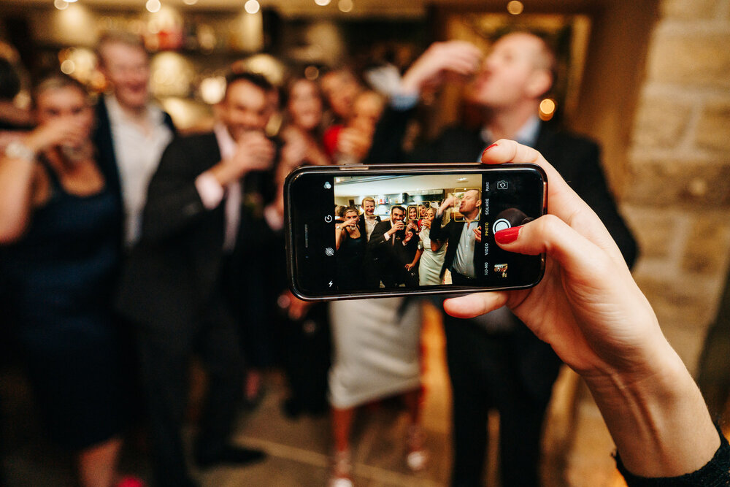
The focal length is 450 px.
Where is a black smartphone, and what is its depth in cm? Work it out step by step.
Position in the image: (409, 228)
Edge pixels: (286, 239), (544, 211)
Size in pixels = sqrt((544 - 286)^2 + (239 - 211)^2) = 260 px
Physical size: about 14.0 cm
Depth = focal length * physical size / size in pixels = 450 * 14.0 / 260 = 24.2 cm
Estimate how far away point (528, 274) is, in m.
0.25
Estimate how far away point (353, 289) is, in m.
0.24
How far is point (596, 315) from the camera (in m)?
0.21
